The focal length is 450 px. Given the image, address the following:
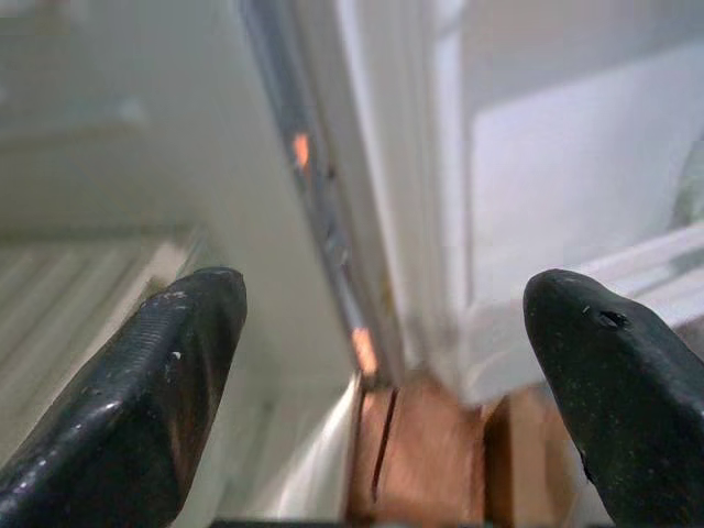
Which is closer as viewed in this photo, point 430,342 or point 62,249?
point 62,249

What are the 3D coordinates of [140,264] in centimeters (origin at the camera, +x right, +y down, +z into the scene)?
(-14.6, 0.0, 30.0)

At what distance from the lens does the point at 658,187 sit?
0.381 m

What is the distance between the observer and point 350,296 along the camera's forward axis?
411mm

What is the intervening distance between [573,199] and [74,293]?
0.386 meters

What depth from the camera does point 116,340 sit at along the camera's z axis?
0.065m

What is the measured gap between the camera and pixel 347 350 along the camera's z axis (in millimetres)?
458

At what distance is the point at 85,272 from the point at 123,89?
124mm

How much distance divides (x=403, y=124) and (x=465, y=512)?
0.395m

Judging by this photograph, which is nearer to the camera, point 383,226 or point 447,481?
point 383,226

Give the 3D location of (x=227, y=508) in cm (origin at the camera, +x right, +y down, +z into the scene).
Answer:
(-11.3, 21.4, 38.5)

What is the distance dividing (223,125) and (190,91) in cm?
2.8

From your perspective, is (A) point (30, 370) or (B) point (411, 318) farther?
(B) point (411, 318)

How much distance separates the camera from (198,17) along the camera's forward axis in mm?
241

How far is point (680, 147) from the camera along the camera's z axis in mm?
358

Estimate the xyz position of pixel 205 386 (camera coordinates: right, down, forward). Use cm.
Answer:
(-2.6, 2.1, 7.7)

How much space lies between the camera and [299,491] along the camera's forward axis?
41.0cm

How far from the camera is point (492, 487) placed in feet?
1.875

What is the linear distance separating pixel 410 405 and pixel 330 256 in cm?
24.4

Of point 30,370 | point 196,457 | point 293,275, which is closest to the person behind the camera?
point 196,457

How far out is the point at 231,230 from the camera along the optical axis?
1.148ft

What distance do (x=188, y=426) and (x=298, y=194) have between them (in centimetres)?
26.7

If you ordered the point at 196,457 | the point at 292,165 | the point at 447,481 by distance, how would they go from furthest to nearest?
the point at 447,481
the point at 292,165
the point at 196,457
